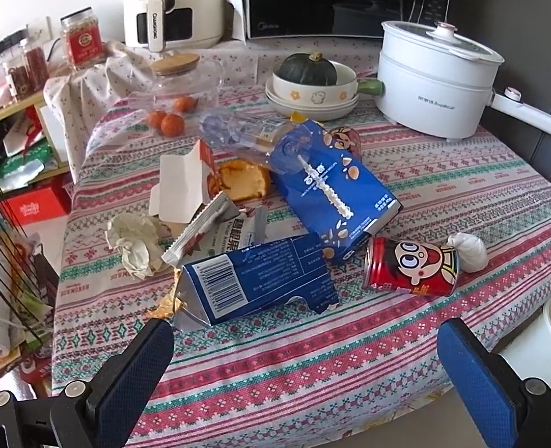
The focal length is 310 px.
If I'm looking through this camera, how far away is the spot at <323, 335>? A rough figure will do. I'd estimate 10 inches.
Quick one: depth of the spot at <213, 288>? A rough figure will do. Depth: 9 inches.
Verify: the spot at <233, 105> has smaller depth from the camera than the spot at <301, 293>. no
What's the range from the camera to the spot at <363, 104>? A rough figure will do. It's 23 inches away.
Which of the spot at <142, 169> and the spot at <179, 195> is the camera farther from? the spot at <142, 169>
